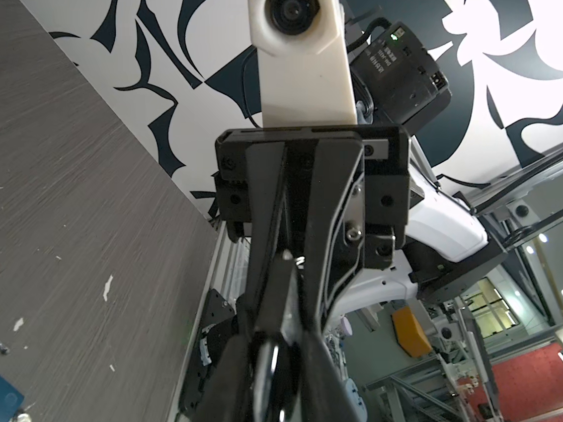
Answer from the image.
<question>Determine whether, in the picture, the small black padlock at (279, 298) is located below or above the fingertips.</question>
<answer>above</answer>
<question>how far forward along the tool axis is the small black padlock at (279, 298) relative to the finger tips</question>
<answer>0.5 centimetres</answer>
